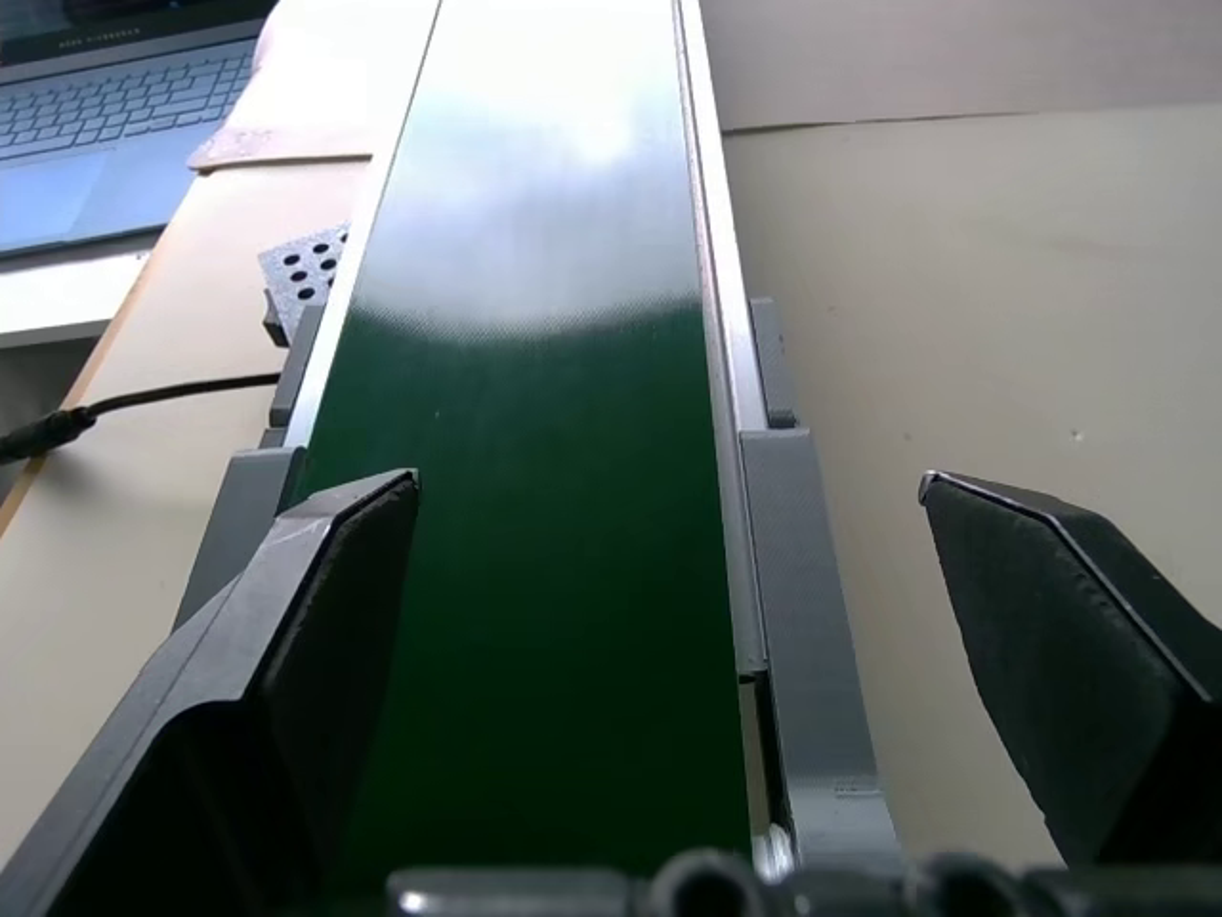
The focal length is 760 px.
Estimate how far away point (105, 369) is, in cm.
23.7
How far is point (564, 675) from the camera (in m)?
0.112
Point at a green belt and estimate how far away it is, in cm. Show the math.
Location: (520, 358)
Edge pixels: (309, 457), (710, 420)
Size in the image = sqrt((710 - 309)^2 + (457 - 420)^2) = 403 px
Actual size ≈ 7.7 cm
Distance from the camera = focal length * actual size / size in the image = 760 * 7.7 / 403 = 14.5 cm
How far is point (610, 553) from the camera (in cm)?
12.7
